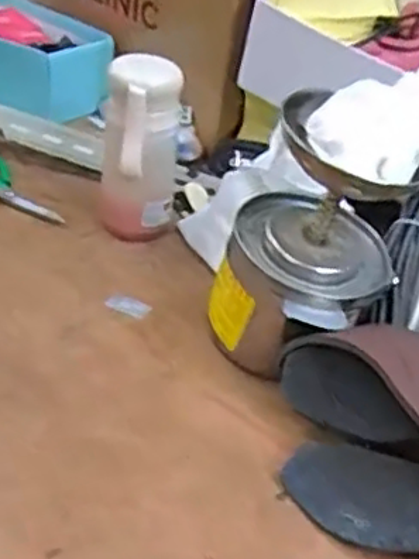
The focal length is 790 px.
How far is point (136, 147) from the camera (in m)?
0.750
